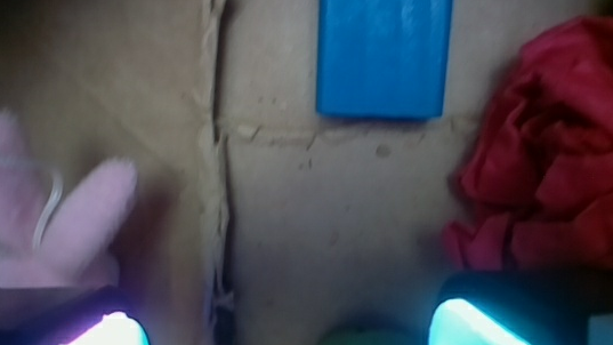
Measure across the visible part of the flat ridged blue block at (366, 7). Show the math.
Actual span ~ 3.0 cm
Edge pixels: (320, 6), (451, 10)
Span in the image = sqrt((451 - 320)**2 + (10 - 6)**2) = 131 px
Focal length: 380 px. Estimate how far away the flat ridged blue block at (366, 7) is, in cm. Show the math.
Distance from the camera = focal length * actual span / span in the image = 380 * 3.0 / 131 = 8.7 cm
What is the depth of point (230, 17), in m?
0.110
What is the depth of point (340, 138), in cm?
10.9
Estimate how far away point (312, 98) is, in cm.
10.9
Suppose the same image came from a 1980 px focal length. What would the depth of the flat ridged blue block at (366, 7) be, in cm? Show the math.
Distance from the camera = focal length * actual span / span in the image = 1980 * 3.0 / 131 = 45.3 cm
